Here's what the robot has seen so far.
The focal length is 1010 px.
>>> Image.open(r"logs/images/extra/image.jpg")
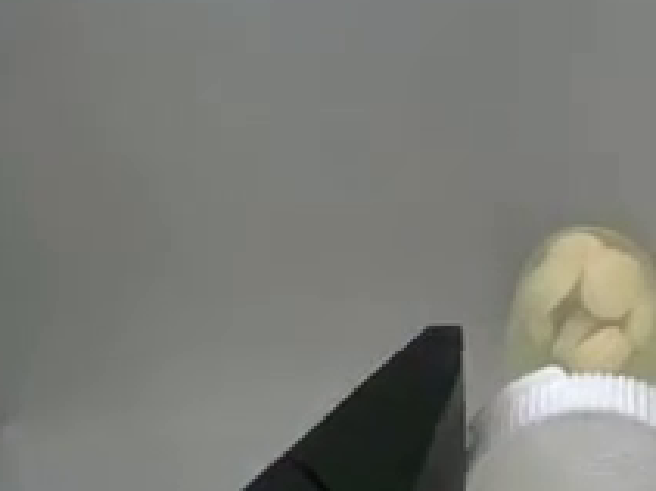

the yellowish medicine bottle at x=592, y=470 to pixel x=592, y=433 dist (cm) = 0.4
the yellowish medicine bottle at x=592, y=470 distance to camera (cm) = 9.7
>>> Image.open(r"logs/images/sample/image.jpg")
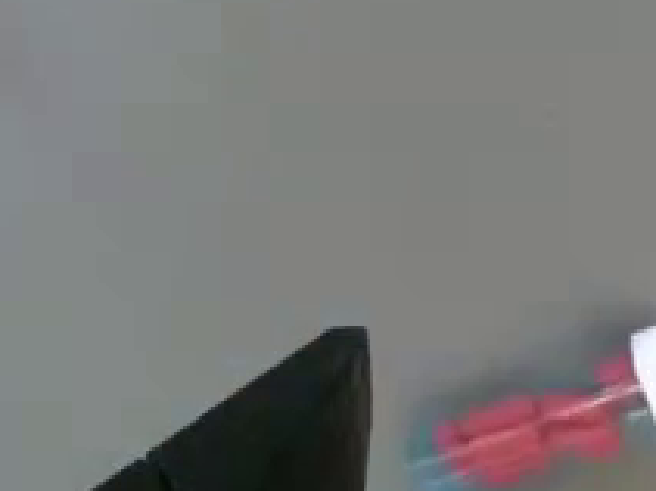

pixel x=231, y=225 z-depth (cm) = 22.4
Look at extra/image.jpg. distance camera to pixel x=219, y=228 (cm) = 16.7
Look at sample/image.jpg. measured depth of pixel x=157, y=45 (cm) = 21.1
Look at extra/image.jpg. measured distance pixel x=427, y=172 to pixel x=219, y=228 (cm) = 3.5
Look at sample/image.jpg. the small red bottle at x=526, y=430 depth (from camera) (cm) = 21.7
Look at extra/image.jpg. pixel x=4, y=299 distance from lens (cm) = 18.1
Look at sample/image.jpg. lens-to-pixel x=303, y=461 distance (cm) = 8.4
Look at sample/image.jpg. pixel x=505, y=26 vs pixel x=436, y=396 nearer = pixel x=505, y=26
